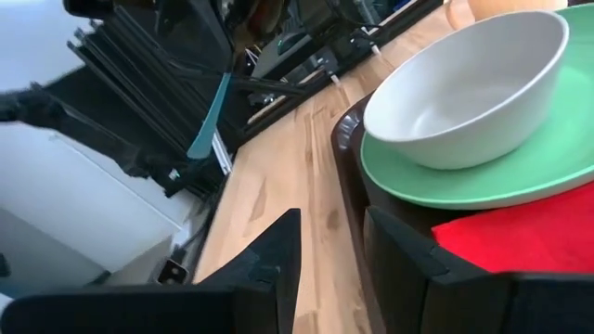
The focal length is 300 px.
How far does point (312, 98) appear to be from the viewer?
0.716m

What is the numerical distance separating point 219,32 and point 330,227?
0.233 meters

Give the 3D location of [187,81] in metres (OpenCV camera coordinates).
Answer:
(-0.273, -0.208, 0.716)

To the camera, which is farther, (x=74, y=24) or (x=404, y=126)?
(x=74, y=24)

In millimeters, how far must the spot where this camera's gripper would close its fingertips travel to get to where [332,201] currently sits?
275

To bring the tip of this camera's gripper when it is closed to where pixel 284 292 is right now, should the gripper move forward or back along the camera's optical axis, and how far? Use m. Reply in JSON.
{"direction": "back", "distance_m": 0.042}

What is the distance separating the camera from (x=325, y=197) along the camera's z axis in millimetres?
400

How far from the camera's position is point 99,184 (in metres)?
2.897

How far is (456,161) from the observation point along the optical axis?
252 mm

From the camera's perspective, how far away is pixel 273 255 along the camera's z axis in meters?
0.069

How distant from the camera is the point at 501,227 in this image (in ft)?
0.656

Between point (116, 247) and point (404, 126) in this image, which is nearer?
point (404, 126)

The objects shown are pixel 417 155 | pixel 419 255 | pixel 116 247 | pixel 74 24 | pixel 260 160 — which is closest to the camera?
pixel 419 255

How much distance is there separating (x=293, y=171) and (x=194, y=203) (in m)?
3.394

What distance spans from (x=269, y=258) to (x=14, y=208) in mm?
4044

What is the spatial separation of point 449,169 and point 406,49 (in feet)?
1.277

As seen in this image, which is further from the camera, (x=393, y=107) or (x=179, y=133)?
(x=179, y=133)

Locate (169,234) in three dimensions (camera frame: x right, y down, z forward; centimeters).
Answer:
(-147.7, 73.3, 333.2)

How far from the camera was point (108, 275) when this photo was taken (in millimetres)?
3564

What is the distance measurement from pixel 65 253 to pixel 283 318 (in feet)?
13.590

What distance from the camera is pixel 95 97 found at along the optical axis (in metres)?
2.421

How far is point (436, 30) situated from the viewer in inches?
21.77

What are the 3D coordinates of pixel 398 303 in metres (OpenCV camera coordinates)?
(0.024, 0.033, 0.073)

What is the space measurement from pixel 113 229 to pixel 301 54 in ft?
10.496

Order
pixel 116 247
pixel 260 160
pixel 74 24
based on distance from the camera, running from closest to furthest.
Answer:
pixel 260 160
pixel 74 24
pixel 116 247

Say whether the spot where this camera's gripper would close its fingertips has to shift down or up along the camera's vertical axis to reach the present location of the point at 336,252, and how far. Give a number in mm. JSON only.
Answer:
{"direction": "down", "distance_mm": 71}

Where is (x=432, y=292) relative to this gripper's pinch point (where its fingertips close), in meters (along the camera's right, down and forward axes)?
(0.015, 0.005, -0.052)
